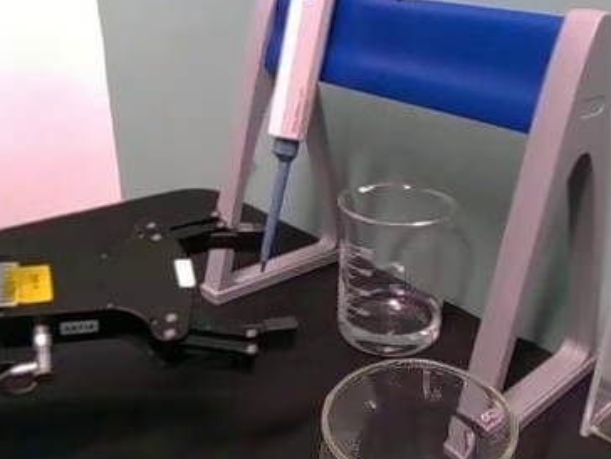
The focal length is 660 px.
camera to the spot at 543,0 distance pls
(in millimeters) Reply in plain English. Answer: I'd say 455 millimetres.
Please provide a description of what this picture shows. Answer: A black robotic gripper is positioned over a black table beside a grey and blue stand holding a pipette, with clear glass vessels nearby.
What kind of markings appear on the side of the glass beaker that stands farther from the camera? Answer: White graduation markings
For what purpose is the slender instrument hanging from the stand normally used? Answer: Measuring and transferring small liquid volumes
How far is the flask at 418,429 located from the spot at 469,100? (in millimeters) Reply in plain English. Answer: Close to 275 millimetres.
